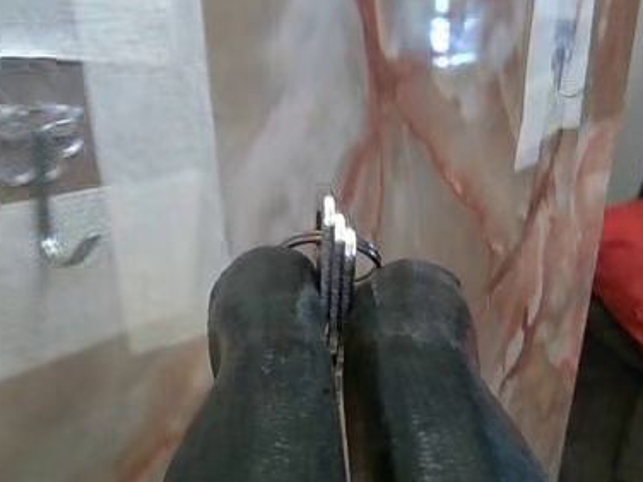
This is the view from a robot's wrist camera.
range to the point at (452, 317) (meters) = 0.083
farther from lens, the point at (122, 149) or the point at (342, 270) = point at (122, 149)
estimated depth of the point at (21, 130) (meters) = 0.119
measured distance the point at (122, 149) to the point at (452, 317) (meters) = 0.082
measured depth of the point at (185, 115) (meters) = 0.150
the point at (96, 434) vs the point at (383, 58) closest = point at (96, 434)
